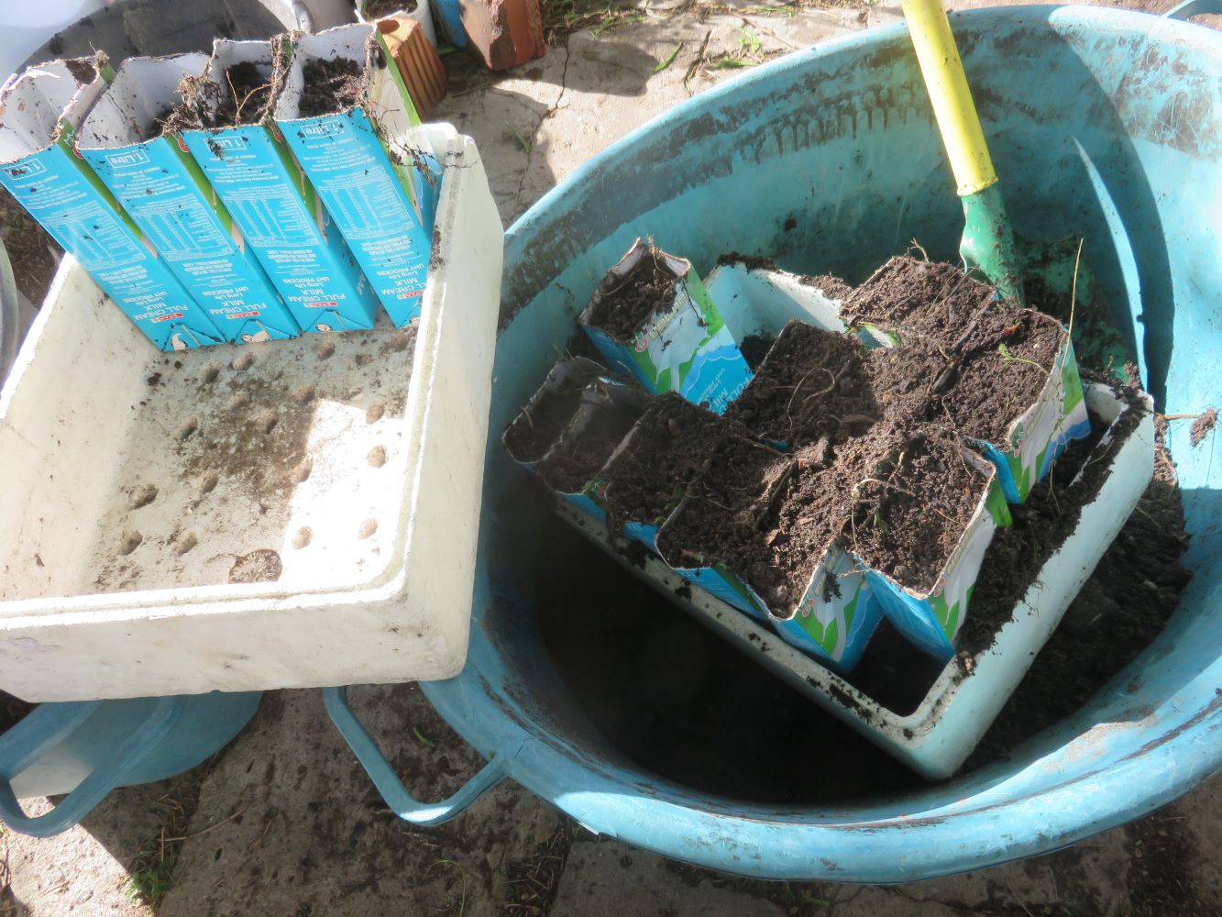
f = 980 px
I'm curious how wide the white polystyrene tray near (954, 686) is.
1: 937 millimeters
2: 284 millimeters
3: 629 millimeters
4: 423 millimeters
2

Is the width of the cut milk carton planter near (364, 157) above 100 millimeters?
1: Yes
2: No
2

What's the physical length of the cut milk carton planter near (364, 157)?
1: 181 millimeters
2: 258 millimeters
1

